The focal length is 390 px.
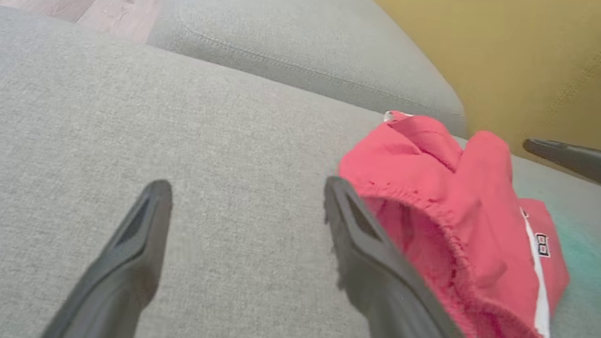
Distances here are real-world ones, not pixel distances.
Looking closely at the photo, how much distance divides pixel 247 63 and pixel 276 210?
14.25 inches

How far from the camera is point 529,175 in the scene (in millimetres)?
473

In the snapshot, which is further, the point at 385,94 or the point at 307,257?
the point at 385,94

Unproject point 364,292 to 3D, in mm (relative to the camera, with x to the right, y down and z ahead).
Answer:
(13, 26, 86)

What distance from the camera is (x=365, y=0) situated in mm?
1030

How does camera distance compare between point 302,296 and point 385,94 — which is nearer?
point 302,296

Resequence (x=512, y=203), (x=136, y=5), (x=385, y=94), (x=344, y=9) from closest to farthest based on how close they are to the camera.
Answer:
1. (x=512, y=203)
2. (x=385, y=94)
3. (x=344, y=9)
4. (x=136, y=5)

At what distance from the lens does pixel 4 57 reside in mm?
269

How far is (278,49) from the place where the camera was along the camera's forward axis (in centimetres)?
58.0

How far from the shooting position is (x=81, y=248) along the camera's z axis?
17.8 cm

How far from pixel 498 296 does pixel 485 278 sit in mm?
14

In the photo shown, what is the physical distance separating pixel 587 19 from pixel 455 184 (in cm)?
53.9

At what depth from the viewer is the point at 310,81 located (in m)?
0.60

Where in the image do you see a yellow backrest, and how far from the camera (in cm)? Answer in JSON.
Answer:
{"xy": [533, 13], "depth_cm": 71.1}

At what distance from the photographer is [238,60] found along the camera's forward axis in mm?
554

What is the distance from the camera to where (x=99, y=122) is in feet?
0.81

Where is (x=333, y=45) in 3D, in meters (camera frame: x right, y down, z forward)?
(0.053, -0.203, 0.645)

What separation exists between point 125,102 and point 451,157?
0.867 ft
